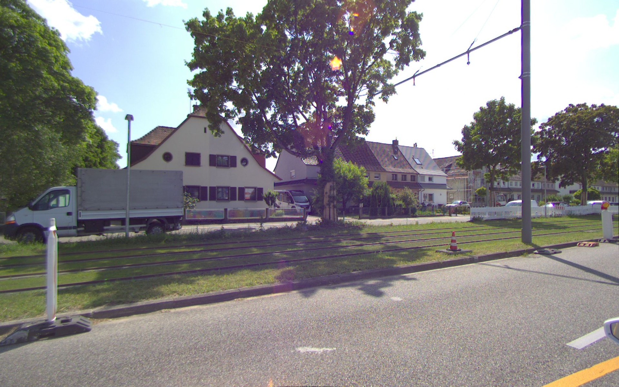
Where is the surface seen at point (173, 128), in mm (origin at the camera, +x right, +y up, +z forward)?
(-11510, 5411, 26499)

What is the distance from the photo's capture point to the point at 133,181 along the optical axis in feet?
42.6

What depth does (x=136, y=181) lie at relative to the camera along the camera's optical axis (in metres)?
13.0

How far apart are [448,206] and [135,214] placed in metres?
31.9

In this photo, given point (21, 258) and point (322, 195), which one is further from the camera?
point (322, 195)

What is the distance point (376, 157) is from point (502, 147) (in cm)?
2218

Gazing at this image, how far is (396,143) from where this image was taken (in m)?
51.5

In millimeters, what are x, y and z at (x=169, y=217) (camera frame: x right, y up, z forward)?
(-6270, -917, 13966)

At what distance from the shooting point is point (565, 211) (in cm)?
3104

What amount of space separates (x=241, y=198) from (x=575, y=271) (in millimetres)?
25911

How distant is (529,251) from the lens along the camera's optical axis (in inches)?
387

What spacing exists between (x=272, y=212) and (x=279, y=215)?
4.95 metres

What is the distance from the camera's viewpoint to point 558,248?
10.2 meters

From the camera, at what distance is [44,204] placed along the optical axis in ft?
37.9

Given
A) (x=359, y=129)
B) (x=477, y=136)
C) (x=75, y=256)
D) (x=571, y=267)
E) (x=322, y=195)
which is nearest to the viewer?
(x=571, y=267)

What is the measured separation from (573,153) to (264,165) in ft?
109

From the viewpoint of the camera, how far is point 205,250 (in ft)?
31.9

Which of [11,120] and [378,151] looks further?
[378,151]

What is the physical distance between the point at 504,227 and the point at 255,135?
564 inches

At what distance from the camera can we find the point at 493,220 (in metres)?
22.5

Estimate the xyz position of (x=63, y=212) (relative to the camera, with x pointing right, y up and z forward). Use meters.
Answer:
(-9.23, -0.61, 11.82)

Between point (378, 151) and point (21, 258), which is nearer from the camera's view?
point (21, 258)

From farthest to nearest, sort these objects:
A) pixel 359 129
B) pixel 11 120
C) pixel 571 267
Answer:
pixel 359 129, pixel 11 120, pixel 571 267
